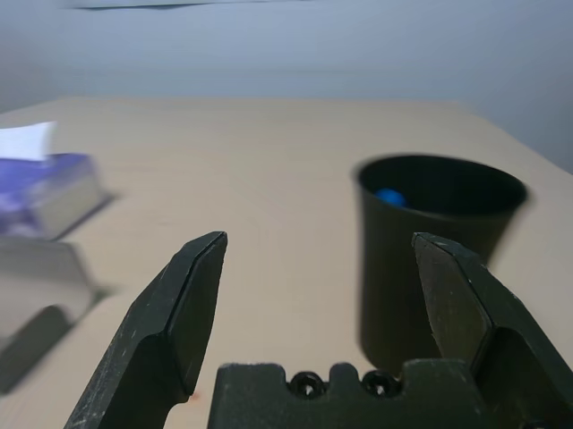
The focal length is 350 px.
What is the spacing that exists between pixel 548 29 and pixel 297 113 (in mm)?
1006

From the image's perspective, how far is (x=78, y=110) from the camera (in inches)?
36.73

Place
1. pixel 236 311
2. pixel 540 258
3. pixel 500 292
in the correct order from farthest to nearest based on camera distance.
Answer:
pixel 540 258 → pixel 236 311 → pixel 500 292

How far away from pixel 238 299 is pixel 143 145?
46.7cm

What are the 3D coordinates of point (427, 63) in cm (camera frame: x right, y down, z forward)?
(53.4, -55.5, 130.7)

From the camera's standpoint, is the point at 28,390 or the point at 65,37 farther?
the point at 65,37

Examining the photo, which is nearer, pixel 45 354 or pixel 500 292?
pixel 500 292

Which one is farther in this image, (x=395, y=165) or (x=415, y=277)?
(x=395, y=165)

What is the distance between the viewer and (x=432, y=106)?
37.86 inches

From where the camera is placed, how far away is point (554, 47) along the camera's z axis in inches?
48.16

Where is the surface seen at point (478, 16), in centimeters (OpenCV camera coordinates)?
(67.4, -67.8, 121.6)

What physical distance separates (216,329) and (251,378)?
0.189m

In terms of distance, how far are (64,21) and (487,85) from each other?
67.33 inches

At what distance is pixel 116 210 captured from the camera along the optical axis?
15.84 inches

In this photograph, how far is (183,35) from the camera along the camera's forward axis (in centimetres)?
140.2

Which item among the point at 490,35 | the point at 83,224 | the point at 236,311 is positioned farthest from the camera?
the point at 490,35

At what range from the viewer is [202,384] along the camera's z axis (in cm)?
20.1

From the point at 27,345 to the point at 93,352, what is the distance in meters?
0.038

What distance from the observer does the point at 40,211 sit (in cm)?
32.8

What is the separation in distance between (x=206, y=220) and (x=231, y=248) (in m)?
0.066

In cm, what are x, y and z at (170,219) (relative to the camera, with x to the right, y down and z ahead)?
(-12.3, 0.8, 38.3)

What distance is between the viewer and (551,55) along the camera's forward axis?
123.5cm

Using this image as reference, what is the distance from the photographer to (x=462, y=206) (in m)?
0.203
